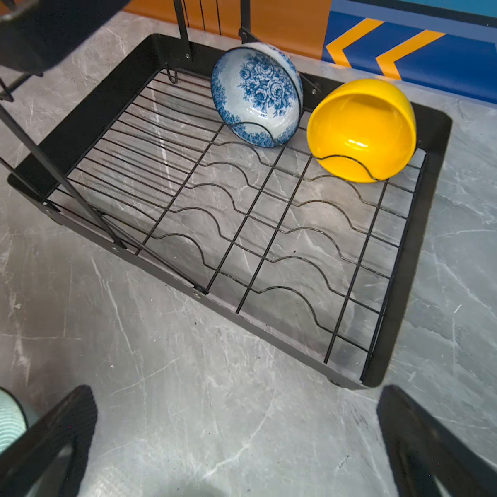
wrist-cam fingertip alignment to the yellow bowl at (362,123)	Right: 14.4 centimeters, up: 5.6 centimeters
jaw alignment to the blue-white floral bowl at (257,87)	Right: 2.6 centimeters, up: 9.1 centimeters
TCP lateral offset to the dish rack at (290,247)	Right: 6.0 centimeters
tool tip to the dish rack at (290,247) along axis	22.0 centimeters
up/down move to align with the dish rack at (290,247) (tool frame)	Down: 6.3 centimeters
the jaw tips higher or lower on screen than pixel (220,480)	Higher
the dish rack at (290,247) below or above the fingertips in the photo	Above
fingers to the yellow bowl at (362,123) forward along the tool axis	28.0 centimeters
